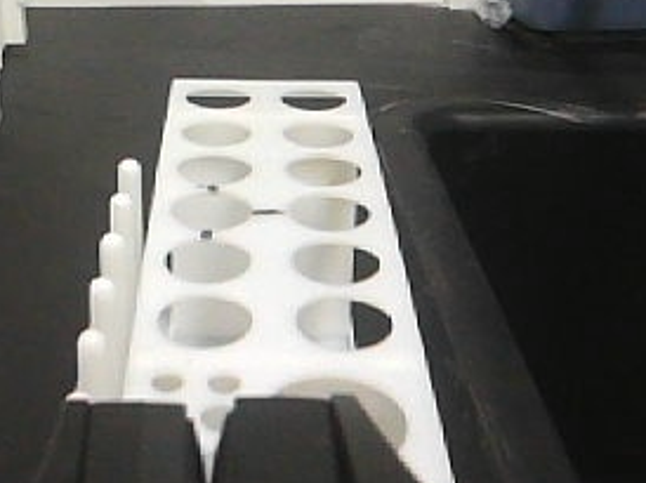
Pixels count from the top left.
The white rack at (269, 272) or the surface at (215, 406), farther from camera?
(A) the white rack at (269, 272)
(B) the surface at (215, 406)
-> (A) the white rack at (269, 272)
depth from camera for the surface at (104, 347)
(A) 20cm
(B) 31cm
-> (B) 31cm
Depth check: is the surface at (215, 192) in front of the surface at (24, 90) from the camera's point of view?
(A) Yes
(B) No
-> (A) Yes
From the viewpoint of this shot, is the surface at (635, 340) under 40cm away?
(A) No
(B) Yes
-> (A) No
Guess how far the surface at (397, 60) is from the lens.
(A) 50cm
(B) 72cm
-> (B) 72cm
